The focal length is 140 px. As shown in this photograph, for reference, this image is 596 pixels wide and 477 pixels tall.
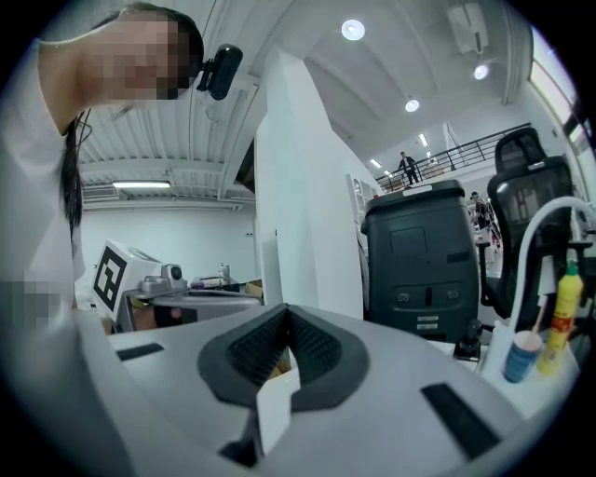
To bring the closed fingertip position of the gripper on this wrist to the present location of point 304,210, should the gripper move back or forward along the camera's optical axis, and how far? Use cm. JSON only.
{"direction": "forward", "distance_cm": 31.2}

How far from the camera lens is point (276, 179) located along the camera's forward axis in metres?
0.560

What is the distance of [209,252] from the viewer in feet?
10.468

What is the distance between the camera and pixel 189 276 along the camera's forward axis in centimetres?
287.8

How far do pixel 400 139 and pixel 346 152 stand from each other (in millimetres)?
3827

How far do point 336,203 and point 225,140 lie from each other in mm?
2121

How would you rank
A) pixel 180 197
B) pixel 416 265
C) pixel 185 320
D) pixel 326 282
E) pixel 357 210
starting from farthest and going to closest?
pixel 180 197 → pixel 357 210 → pixel 416 265 → pixel 326 282 → pixel 185 320

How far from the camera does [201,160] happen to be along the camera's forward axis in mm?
2001

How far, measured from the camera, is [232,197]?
10.018 ft

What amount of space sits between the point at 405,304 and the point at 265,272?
1.040 m

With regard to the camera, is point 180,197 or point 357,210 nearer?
point 357,210

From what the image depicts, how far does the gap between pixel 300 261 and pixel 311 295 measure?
4.39 inches

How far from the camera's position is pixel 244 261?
3510mm

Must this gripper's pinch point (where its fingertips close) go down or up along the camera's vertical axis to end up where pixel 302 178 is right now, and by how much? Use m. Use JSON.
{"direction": "up", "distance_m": 0.234}

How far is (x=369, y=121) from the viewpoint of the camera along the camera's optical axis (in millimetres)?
3554

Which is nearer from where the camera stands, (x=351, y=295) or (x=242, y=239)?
(x=351, y=295)

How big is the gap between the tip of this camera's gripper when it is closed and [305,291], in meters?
0.339

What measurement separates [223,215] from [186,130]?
7.749ft

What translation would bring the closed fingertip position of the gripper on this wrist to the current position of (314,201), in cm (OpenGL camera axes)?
(7.6, 15.8, -30.9)

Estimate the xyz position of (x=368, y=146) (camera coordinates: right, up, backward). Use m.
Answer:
(2.946, 3.447, -4.470)

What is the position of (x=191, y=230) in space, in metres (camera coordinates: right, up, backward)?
(-2.492, 0.144, -3.069)

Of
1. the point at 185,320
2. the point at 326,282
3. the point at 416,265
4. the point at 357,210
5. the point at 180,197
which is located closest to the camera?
the point at 185,320

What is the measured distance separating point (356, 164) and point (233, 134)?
86.18 inches

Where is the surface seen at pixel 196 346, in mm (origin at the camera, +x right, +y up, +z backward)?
(-43, -49, -46)

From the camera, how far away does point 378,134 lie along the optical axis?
155.98 inches

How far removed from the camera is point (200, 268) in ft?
9.952
